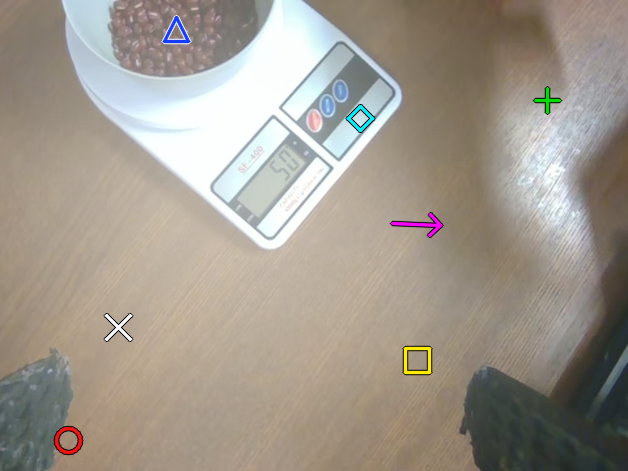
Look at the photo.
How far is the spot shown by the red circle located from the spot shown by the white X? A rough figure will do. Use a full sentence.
The distance of the spot shown by the red circle from the spot shown by the white X is about 8 cm.

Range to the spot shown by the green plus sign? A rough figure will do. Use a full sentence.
The camera is separated from the spot shown by the green plus sign by 34 cm.

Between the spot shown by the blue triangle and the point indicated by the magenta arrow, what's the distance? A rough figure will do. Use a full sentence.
Taking depth into account, the spot shown by the blue triangle and the point indicated by the magenta arrow are 22 cm apart.

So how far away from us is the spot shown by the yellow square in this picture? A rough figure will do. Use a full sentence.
The range from the camera to the spot shown by the yellow square is 30 cm.

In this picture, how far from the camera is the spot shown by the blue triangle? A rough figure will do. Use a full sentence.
Along the camera's viewing axis, the spot shown by the blue triangle is 26 cm out.

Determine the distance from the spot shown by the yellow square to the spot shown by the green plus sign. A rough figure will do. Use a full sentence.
The actual distance between the spot shown by the yellow square and the spot shown by the green plus sign is close to 22 cm.

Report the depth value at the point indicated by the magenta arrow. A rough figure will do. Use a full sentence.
In this image, the depth of the point indicated by the magenta arrow is roughly 32 cm.

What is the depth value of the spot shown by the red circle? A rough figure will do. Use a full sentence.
The image puts the spot shown by the red circle at a depth of 27 cm.

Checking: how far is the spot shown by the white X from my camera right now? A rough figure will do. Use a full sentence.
The range from the camera to the spot shown by the white X is 28 cm.

